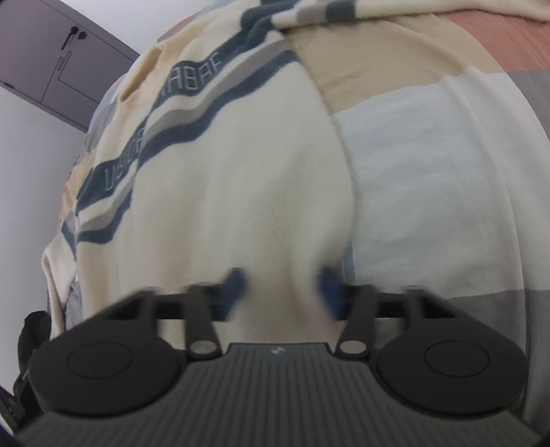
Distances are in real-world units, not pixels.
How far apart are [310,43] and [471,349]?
315 mm

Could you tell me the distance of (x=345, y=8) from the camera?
8.64 inches

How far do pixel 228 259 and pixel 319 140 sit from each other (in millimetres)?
110

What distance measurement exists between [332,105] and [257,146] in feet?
0.253

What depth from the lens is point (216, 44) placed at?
326mm

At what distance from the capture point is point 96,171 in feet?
1.351

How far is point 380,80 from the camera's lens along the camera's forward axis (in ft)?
0.624

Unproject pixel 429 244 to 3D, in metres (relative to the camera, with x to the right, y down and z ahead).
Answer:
(0.092, 0.017, 0.140)

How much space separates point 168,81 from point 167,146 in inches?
5.41

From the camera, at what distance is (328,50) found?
0.235 meters

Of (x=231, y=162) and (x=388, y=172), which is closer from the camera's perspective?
(x=388, y=172)

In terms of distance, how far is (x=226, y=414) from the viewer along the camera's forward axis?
37 mm

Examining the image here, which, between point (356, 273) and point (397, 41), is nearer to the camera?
point (356, 273)

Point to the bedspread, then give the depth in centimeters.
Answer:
(429,192), 14.6 centimeters

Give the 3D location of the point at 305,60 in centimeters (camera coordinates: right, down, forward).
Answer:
(2.8, -17.5, 24.9)

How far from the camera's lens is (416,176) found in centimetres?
15.4

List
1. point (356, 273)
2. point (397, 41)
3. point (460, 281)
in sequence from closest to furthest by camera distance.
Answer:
point (460, 281) → point (356, 273) → point (397, 41)

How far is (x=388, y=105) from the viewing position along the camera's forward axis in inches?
7.07
